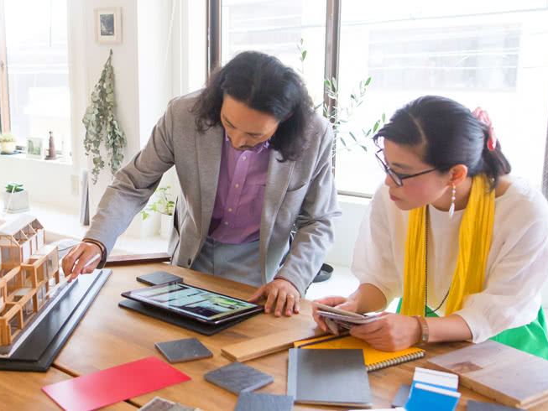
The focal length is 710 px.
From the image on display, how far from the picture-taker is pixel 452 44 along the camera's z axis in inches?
117

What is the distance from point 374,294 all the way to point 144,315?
0.56 metres

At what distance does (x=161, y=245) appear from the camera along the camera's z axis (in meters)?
3.43

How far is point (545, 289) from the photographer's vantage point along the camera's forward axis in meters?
1.98

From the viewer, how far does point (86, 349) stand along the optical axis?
1.38m

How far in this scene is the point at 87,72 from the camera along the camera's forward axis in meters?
3.48

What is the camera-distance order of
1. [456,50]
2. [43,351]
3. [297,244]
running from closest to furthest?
[43,351]
[297,244]
[456,50]

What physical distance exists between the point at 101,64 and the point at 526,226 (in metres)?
2.43

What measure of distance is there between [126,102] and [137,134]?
0.16 m

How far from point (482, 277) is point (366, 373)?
424 millimetres

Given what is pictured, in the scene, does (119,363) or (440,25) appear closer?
(119,363)

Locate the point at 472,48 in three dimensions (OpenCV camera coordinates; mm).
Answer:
(749, -610, 2938)

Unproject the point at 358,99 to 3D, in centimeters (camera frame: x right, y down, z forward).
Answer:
(35, -46, 316)

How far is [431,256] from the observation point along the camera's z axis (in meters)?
1.72

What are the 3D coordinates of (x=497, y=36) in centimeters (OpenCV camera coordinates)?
(82, -64, 287)

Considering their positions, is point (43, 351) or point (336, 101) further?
point (336, 101)

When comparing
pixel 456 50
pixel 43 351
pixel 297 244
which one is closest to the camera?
pixel 43 351

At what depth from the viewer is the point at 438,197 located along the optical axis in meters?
1.58

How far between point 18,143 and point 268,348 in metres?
3.48

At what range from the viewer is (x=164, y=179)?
3506 millimetres

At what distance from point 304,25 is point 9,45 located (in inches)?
78.9

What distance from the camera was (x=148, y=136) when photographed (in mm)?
3383
